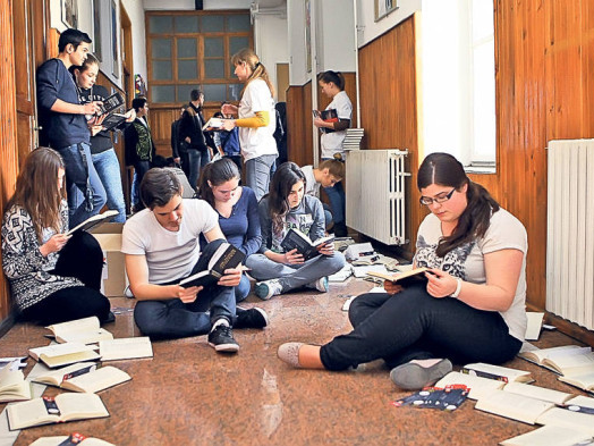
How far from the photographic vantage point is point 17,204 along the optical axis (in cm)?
398

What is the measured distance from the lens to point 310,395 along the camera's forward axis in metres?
2.69

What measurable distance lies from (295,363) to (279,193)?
1.95 metres

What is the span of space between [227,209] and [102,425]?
2.31m

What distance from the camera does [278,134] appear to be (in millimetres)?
9310

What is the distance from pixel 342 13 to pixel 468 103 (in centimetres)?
361

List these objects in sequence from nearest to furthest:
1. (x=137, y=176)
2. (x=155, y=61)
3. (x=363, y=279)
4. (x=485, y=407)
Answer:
(x=485, y=407) → (x=363, y=279) → (x=137, y=176) → (x=155, y=61)

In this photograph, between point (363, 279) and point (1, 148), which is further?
point (363, 279)

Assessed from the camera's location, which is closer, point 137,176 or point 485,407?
point 485,407

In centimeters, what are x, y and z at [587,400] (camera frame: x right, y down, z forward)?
(89, 54, 248)

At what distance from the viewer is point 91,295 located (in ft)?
13.2

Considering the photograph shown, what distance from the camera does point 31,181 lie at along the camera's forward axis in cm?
397

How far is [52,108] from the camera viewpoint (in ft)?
16.2

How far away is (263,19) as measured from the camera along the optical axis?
14.5 m

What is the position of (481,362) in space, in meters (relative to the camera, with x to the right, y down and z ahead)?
(0.67, 0.51, 2.94)

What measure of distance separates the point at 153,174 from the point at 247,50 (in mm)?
2363

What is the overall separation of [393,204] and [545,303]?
256cm

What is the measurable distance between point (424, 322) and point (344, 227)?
4.90 metres

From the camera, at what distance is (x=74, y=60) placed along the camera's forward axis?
5.18 m

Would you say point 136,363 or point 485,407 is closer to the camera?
point 485,407

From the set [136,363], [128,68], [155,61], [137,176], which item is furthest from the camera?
[155,61]

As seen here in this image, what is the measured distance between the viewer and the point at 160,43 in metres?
15.2

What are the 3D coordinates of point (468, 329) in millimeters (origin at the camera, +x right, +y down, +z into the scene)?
(597, 370, 2811)
